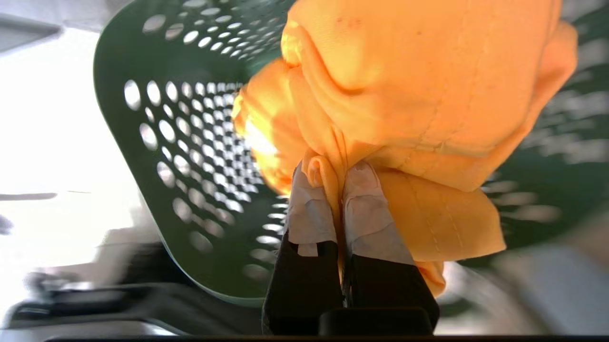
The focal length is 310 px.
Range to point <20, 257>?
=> 65.7 centimeters
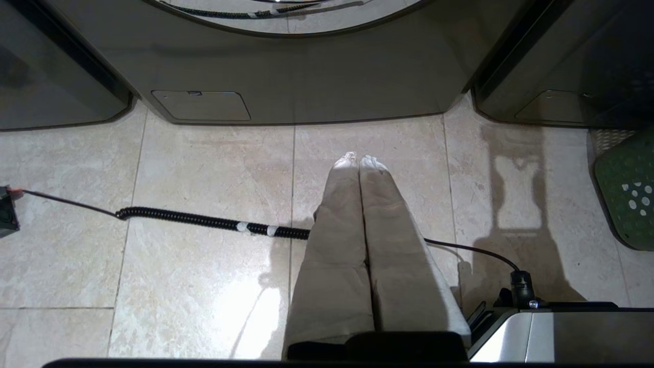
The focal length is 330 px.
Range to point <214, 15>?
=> 40.7 centimeters
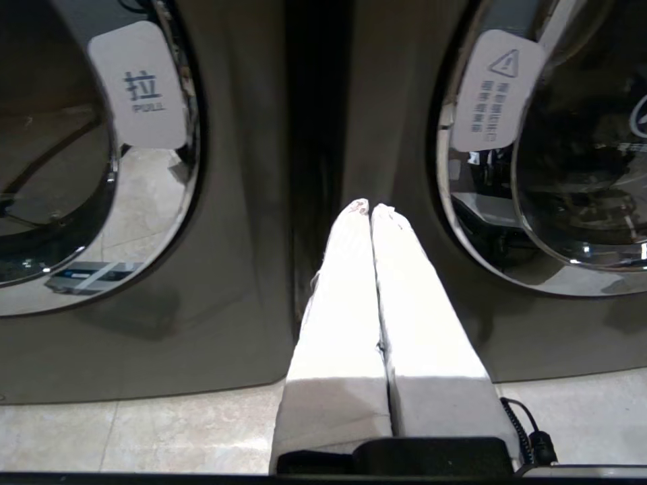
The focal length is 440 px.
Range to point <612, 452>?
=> 70.5 centimeters
